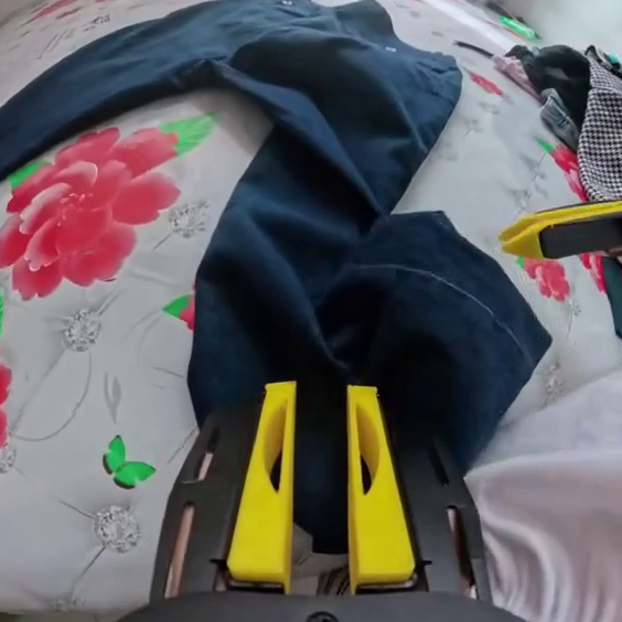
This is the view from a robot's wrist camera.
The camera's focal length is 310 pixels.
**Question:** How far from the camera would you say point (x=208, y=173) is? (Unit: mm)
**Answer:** 278 mm

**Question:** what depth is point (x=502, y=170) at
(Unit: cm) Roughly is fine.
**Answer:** 37 cm

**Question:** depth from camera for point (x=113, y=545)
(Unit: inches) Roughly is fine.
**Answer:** 6 in

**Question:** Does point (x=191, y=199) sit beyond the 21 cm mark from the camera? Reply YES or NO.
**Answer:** YES

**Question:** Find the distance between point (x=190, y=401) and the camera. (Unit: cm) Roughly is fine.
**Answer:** 20 cm

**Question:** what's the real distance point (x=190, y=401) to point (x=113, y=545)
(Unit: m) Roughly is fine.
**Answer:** 0.12 m

